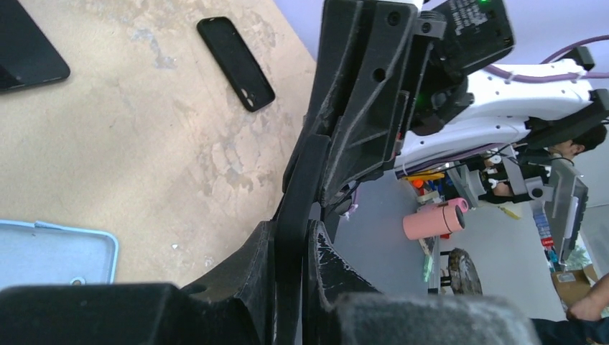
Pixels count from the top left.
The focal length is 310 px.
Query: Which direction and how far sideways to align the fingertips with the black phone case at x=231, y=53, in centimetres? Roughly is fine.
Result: left 11 centimetres
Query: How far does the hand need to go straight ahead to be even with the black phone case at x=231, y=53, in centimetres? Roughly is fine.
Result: about 38 centimetres
